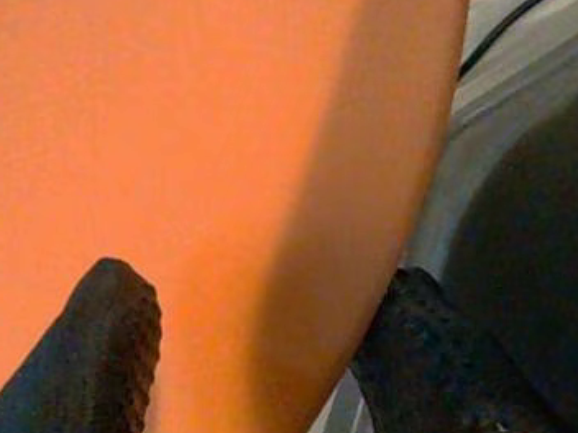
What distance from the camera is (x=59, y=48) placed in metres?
0.173

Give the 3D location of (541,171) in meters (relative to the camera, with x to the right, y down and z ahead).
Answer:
(0.129, -0.023, 0.356)

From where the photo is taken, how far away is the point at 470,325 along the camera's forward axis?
3.20 inches

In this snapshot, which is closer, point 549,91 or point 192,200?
point 192,200

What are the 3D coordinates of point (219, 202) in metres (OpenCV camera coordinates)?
(-0.014, -0.003, 0.125)

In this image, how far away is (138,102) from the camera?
0.491 ft

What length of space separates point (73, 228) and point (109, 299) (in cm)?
6.0

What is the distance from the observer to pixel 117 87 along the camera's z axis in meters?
0.155

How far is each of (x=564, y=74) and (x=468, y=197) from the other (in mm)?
88

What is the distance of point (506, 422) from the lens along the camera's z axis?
0.218ft

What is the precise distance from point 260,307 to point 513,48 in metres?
0.382

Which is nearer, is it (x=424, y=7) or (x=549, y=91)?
(x=424, y=7)

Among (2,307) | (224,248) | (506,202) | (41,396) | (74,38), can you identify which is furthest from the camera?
(506,202)

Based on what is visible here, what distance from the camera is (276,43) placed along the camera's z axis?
5.35 inches

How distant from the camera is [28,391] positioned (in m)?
0.067

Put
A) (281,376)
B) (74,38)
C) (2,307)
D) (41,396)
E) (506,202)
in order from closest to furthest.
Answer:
(41,396), (281,376), (2,307), (74,38), (506,202)

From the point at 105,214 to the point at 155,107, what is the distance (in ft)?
0.089

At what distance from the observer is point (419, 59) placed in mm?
118

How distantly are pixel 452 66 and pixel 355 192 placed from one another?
28 millimetres

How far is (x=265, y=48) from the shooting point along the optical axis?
13.7cm

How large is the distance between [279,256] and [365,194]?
0.057 feet

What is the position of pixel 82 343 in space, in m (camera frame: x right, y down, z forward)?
(-0.024, 0.015, 0.074)

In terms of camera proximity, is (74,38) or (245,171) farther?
(74,38)
